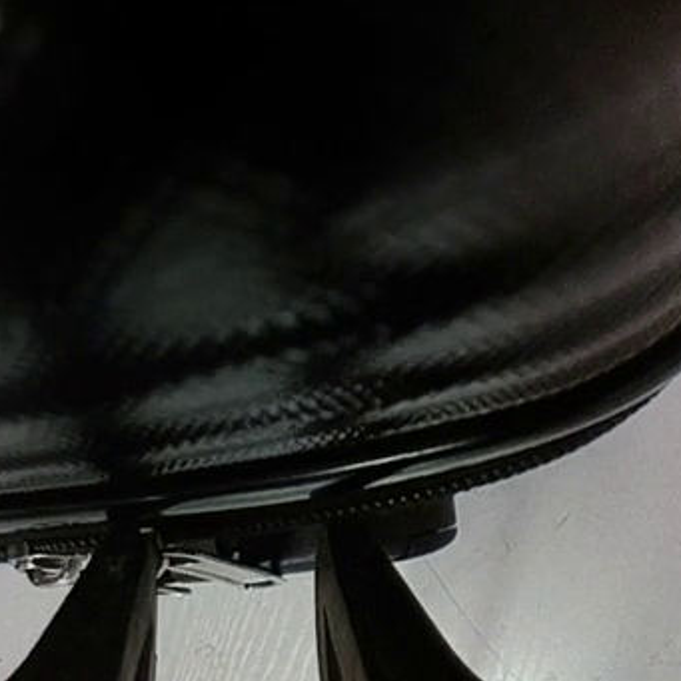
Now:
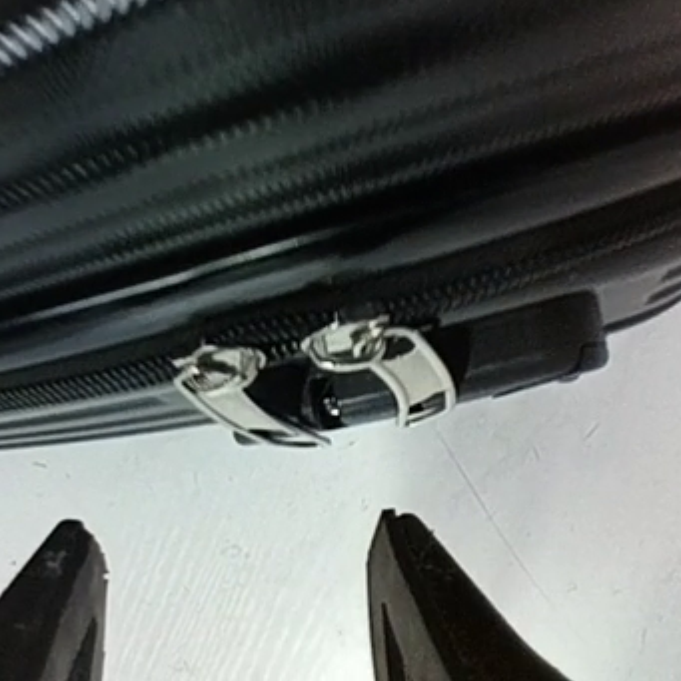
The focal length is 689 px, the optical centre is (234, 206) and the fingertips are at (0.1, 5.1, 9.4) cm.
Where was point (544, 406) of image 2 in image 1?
[512, 497]
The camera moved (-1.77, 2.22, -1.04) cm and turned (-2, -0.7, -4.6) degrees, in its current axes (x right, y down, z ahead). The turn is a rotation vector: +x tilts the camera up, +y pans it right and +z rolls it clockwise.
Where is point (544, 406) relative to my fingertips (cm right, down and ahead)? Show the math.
Match in image 1: (512, 497)
Lens distortion: too large to triangulate
Estimated depth ≈ 18.3 cm
Right of the camera ≈ 9.1 cm
Down from the camera ≈ 5.9 cm
Offset = (right, down, depth) − fingertips = (9.1, 5.9, 18.3) − (0.1, 5.1, 9.4) = (9.0, 0.8, 8.9) cm
Between the fingers? no
